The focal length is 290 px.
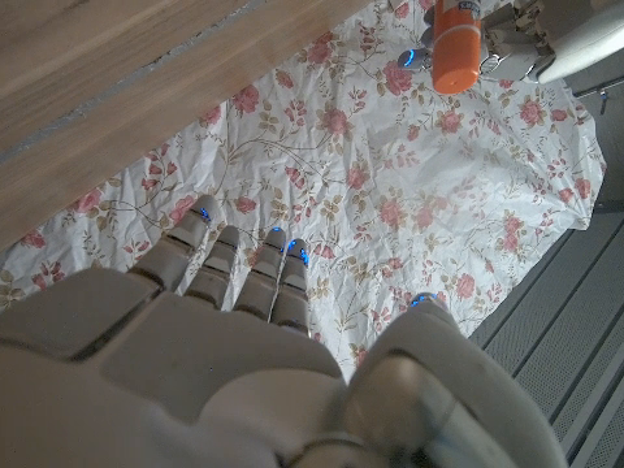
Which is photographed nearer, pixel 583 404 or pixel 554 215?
pixel 554 215

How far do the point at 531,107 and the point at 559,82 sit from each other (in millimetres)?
124

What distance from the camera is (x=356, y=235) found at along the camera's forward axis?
2.330ft

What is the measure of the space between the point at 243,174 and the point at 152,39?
13.36 inches

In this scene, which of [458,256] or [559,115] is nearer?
[458,256]

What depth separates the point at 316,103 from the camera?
0.672m

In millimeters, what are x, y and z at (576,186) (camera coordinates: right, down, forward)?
(806, -133, 1000)

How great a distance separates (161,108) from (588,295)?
2058mm

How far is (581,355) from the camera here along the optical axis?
56.80 inches

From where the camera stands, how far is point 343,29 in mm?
723

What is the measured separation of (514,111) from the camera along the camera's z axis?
90.5cm

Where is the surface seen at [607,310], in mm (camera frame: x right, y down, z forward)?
(1378, 335, 1527)

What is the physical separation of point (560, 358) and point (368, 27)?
1602mm

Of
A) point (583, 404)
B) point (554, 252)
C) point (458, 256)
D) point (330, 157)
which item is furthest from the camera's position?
point (554, 252)

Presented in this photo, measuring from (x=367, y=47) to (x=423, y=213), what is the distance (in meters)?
0.395

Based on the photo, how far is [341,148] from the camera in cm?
68.6

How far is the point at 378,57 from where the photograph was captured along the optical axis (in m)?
0.731

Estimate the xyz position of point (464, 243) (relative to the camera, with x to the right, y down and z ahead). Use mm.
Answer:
(404, 26, 833)

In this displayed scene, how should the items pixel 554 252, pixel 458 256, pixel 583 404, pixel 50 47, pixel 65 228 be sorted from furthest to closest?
pixel 554 252, pixel 583 404, pixel 458 256, pixel 65 228, pixel 50 47

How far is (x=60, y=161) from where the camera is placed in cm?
34.3

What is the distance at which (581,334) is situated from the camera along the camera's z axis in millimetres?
1505

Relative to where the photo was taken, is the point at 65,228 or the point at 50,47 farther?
the point at 65,228

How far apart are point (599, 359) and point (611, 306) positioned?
0.280 metres
